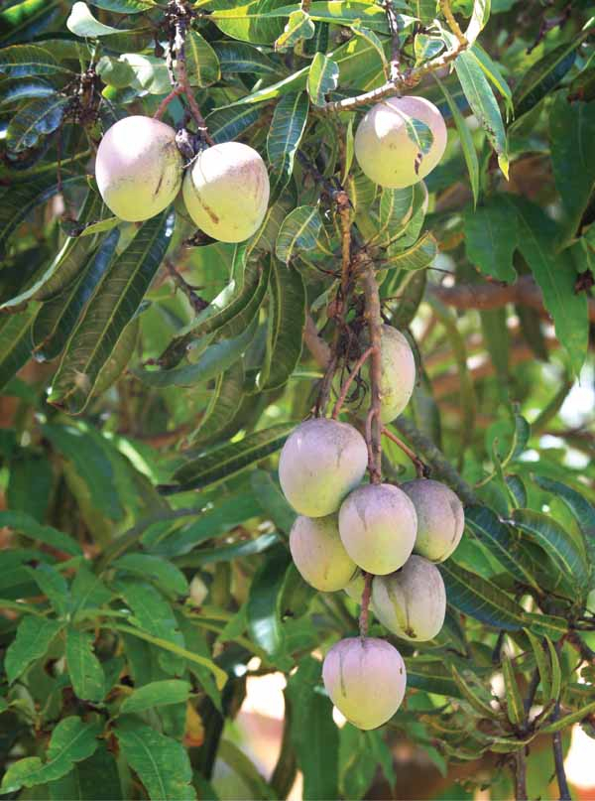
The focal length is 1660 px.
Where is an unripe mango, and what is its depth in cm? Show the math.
Location: (138, 168)
Edge pixels: (134, 221), (143, 117)
Span in pixels = √((143 - 134)² + (221 - 117)²) = 104 px
Physical span ≈ 8.5 cm
Depth = focal length × physical span / span in pixels = 1660 × 8.5 / 104 = 135.7 cm
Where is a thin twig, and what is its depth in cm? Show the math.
Location: (375, 373)
Edge pixels: (365, 258), (377, 482)
Span in pixels = √((377 - 365)² + (482 - 258)²) = 224 px
Physical span ≈ 19.2 cm
Depth = focal length × physical span / span in pixels = 1660 × 19.2 / 224 = 142.3 cm
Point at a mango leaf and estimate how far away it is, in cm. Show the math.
Location: (110, 315)
Edge pixels: (60, 404), (166, 211)
Span in pixels = √((166 - 60)² + (404 - 211)²) = 220 px
Physical span ≈ 21.9 cm
Depth = focal length × physical span / span in pixels = 1660 × 21.9 / 220 = 165.2 cm
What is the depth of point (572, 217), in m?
1.955
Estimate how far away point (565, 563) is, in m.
1.781
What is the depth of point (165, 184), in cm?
134.7
